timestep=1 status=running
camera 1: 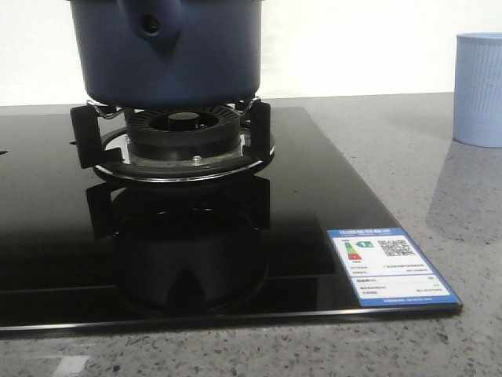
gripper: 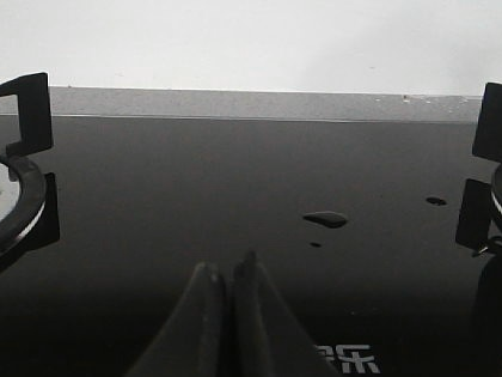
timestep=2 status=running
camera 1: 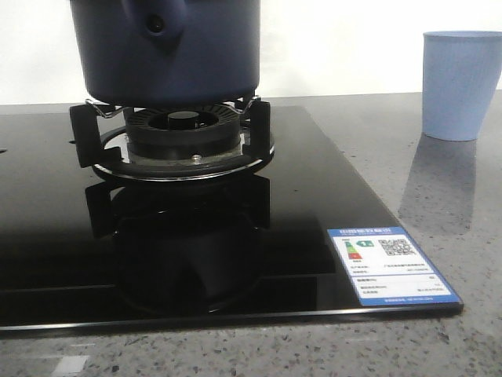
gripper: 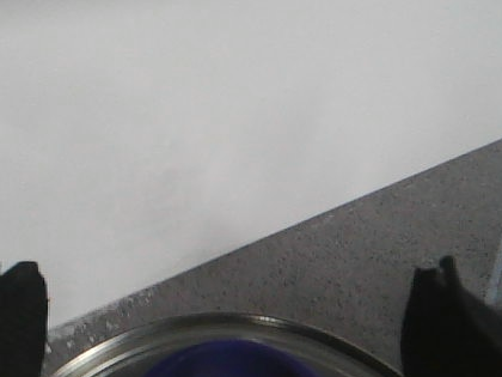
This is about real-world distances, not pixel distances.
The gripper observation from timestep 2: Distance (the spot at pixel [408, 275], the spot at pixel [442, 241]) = 6.1 cm
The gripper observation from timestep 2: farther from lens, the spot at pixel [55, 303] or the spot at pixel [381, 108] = The spot at pixel [381, 108]
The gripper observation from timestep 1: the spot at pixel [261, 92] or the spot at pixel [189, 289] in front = The spot at pixel [189, 289]
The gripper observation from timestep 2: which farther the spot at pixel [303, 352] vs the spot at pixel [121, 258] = The spot at pixel [121, 258]
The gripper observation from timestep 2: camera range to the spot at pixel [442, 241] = 53.5 cm
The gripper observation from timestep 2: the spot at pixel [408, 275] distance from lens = 49.7 cm
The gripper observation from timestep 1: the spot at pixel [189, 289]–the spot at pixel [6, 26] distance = 49.5 cm
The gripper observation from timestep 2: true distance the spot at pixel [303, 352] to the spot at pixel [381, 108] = 35.3 cm
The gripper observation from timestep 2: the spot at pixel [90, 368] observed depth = 23.4 cm
